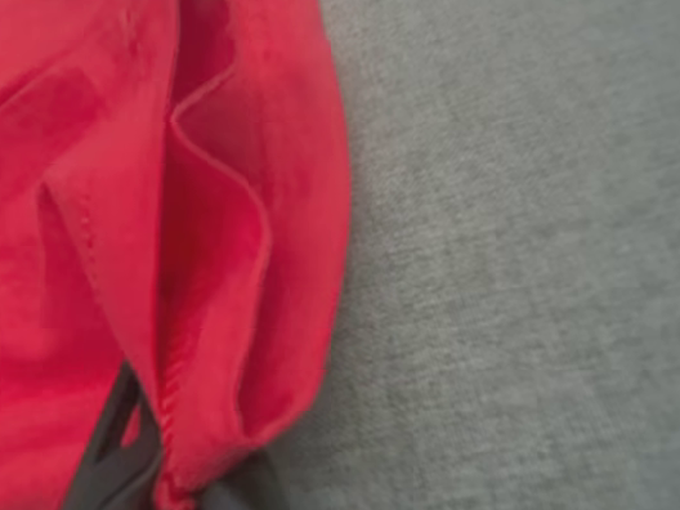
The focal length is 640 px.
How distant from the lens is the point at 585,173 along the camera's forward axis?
0.365 ft

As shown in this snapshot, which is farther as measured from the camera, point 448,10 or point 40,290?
point 448,10

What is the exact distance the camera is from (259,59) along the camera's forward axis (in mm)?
133

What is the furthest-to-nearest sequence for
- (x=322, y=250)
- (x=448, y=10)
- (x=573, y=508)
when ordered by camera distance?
(x=448, y=10) > (x=322, y=250) > (x=573, y=508)

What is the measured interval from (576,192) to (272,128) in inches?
2.02

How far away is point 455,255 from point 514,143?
2.3 centimetres

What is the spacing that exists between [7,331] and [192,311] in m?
0.04

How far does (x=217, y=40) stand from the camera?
129mm

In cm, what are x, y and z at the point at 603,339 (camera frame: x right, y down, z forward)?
(3.5, 1.2, 9.7)

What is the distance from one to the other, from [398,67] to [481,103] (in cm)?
1.9

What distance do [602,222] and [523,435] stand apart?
0.114 ft

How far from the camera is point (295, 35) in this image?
5.42 inches

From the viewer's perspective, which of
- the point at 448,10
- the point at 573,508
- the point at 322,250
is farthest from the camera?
the point at 448,10

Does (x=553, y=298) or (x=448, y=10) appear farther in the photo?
(x=448, y=10)

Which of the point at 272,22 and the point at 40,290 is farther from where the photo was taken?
the point at 272,22

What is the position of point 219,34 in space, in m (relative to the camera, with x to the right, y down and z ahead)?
(-0.024, -0.045, 0.131)

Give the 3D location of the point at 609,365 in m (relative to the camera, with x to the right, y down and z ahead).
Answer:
(0.035, 0.015, 0.095)

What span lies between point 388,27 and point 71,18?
8.7 centimetres

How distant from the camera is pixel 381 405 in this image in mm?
97

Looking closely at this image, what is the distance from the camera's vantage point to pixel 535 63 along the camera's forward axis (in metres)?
0.12

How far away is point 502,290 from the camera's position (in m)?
0.10

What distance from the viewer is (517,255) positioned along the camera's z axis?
0.347 ft

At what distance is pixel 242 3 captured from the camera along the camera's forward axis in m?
0.14
